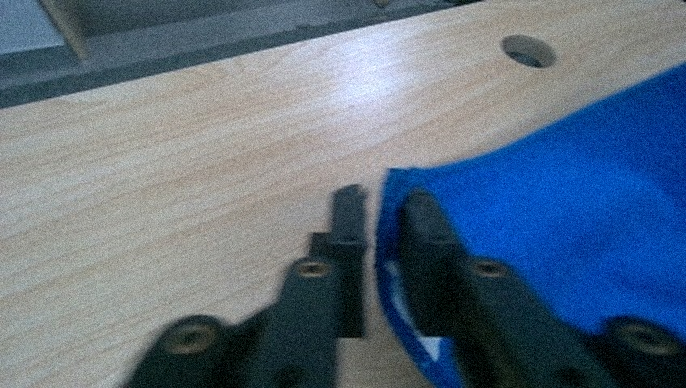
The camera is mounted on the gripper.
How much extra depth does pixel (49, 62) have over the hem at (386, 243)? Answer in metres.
0.981
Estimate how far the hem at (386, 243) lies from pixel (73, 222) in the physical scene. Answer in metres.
0.174
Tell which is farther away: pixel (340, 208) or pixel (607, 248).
pixel (607, 248)
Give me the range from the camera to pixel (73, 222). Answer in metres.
0.182
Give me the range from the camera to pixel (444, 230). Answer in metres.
0.080
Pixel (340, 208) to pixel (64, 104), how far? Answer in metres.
0.237
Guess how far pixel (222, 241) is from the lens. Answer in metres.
0.183
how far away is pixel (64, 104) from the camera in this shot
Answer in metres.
0.229
